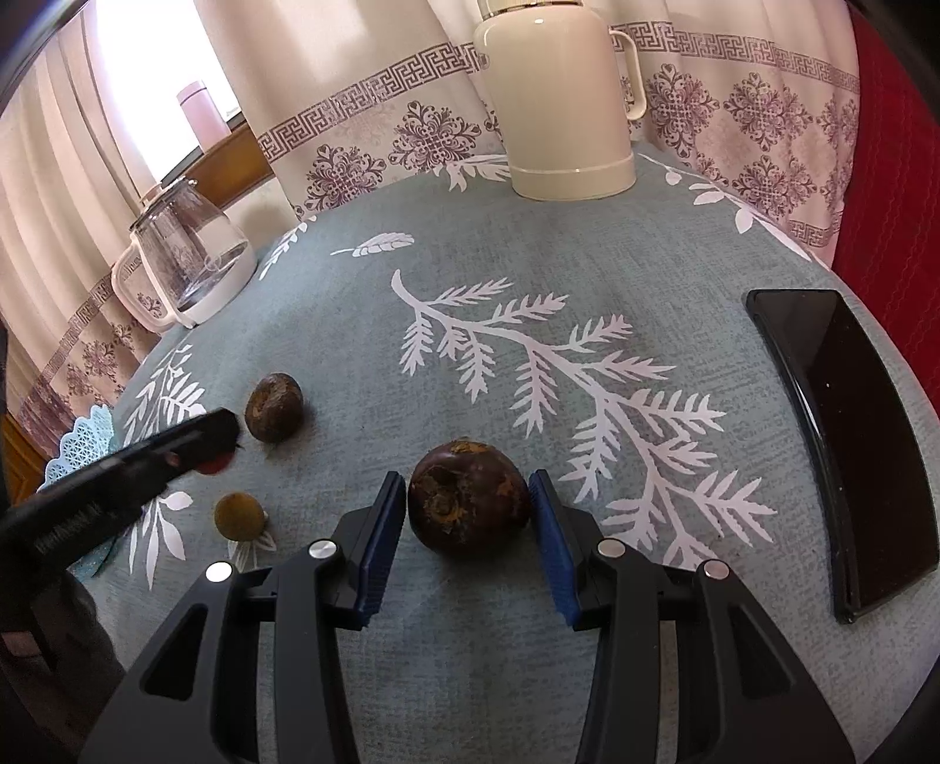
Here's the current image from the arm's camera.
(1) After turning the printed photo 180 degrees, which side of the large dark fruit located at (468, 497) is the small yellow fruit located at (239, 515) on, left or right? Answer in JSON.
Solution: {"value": "right"}
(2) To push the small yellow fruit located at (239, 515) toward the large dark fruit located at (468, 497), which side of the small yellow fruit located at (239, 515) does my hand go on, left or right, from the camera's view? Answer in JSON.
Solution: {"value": "left"}
